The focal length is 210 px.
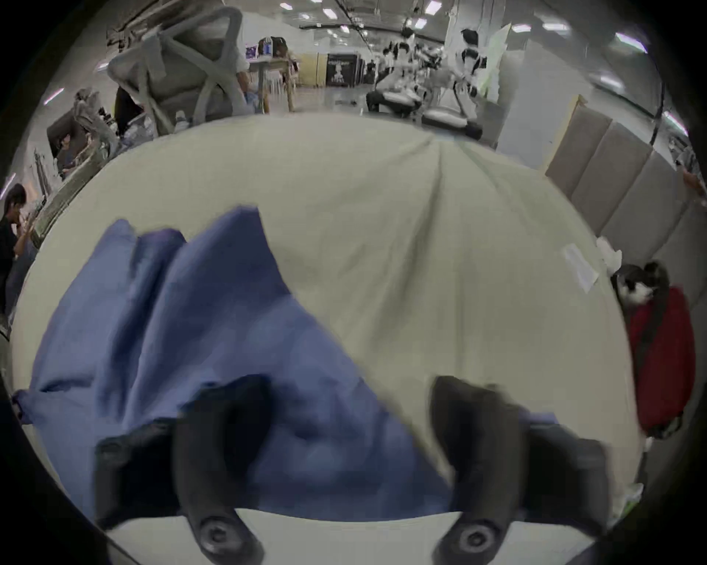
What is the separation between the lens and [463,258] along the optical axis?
0.560ft

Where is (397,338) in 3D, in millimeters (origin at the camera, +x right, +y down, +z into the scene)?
(27, 34, 125)

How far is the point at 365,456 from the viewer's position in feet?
0.257

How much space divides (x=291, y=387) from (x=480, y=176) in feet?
1.326

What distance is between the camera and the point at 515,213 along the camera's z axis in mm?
241

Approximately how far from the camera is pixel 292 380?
0.099 m

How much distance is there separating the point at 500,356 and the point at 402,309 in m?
0.082

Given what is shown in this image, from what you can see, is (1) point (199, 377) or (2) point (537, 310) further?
(2) point (537, 310)

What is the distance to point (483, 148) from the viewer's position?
1.471 feet

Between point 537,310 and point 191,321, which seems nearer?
point 191,321

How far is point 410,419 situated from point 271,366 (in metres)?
0.081

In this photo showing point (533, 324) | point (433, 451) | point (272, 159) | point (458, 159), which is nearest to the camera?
point (433, 451)

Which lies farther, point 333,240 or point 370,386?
point 333,240

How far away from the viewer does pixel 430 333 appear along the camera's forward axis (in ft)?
0.419

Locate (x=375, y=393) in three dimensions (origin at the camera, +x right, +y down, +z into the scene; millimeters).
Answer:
(12, 61, 104)

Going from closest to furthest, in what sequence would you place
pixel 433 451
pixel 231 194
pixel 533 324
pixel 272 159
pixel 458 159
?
1. pixel 433 451
2. pixel 533 324
3. pixel 231 194
4. pixel 272 159
5. pixel 458 159

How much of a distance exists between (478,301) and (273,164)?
291 mm

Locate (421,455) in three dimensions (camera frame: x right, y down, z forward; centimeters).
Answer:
(3.6, 9.3, 8.3)

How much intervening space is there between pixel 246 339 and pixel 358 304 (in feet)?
0.240

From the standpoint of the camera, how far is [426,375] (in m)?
0.112

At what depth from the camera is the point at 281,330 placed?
4.49 inches

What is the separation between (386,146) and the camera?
0.315m

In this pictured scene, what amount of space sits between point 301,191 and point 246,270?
0.411 feet
